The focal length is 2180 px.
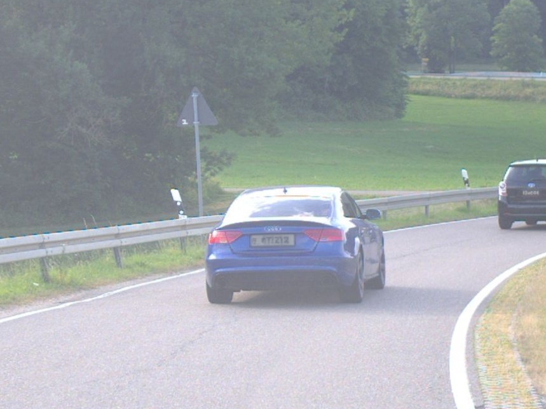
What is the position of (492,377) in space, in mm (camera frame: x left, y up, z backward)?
(-1735, -1358, -17246)

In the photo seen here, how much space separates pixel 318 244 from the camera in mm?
24073

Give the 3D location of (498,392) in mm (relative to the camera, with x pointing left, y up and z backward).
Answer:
(-1660, -1380, -16155)

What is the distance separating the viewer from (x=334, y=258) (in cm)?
2416

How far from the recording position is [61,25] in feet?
258

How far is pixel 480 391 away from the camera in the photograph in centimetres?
1620

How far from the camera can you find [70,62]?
257 feet

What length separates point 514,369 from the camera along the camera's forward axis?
59.0 ft

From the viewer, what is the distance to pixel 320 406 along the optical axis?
14.9 m

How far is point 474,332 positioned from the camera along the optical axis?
21.7 metres

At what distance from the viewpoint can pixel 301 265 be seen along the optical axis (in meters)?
23.9
